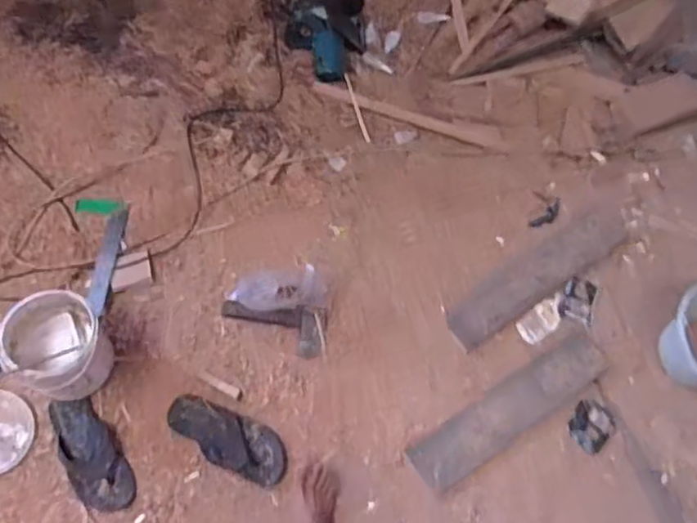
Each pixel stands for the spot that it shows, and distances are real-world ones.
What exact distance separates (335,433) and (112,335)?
23.07 inches

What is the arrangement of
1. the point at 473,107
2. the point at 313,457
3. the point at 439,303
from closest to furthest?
1. the point at 313,457
2. the point at 439,303
3. the point at 473,107

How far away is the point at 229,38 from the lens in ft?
6.337

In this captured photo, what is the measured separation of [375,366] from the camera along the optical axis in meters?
1.548

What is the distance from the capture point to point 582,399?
1.523 meters

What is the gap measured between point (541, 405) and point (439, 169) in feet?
2.313

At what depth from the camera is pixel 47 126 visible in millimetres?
1851

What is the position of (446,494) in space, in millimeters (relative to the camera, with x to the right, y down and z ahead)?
(220, 525, 1425)

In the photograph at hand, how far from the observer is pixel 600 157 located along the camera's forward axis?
6.192 feet

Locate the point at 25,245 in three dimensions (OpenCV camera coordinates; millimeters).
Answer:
(-843, -42, 1656)

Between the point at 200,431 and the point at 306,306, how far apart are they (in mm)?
377

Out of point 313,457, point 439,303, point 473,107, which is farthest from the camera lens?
point 473,107

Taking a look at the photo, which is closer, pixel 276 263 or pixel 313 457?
pixel 313 457

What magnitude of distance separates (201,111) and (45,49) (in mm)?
573

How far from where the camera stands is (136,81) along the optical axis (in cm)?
191.6

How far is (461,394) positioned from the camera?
1.521 meters

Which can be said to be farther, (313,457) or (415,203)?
(415,203)

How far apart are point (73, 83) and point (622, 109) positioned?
65.83 inches

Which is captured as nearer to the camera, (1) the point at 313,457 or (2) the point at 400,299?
(1) the point at 313,457

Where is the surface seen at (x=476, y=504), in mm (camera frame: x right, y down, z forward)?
(288, 548, 1427)

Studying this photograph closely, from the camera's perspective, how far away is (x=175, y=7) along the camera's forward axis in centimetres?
195.9

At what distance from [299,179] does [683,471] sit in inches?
48.10

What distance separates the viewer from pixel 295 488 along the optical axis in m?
1.384
